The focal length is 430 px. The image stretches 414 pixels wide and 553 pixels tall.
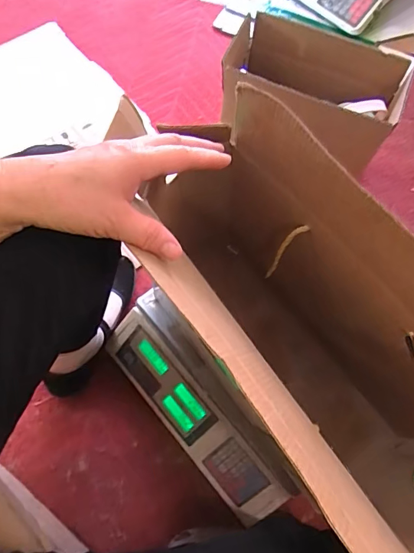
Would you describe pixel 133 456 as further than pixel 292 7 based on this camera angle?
No

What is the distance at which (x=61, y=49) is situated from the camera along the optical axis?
93.4 centimetres

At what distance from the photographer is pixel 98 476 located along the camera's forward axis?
2.145 feet

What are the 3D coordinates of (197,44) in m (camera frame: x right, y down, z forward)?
(-0.022, -0.539, 0.985)

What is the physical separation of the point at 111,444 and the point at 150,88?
2.399 feet

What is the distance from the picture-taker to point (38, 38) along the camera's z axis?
3.162 ft

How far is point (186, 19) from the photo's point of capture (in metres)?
1.002

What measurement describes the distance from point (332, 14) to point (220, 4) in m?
0.269

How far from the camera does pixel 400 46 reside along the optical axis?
3.292 ft

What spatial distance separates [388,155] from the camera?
2.813 ft

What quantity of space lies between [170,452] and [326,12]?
103.4cm

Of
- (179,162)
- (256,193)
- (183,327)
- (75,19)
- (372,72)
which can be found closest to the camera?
(179,162)

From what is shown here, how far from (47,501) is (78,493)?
44 mm

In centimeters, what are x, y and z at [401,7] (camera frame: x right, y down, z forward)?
(47.1, -65.2, 102.6)

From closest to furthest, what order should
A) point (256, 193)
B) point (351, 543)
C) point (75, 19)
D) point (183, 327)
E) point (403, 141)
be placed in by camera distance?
point (351, 543), point (256, 193), point (183, 327), point (403, 141), point (75, 19)

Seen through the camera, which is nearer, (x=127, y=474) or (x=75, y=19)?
(x=127, y=474)

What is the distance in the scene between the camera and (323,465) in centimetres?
27.9

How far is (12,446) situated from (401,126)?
92.4 centimetres

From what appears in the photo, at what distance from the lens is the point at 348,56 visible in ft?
2.277

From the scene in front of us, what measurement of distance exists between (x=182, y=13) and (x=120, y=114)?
2.638 feet

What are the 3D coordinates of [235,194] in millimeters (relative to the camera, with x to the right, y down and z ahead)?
(33, -95, 497)

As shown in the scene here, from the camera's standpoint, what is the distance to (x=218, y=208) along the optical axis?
520mm

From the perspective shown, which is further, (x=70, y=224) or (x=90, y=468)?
(x=90, y=468)
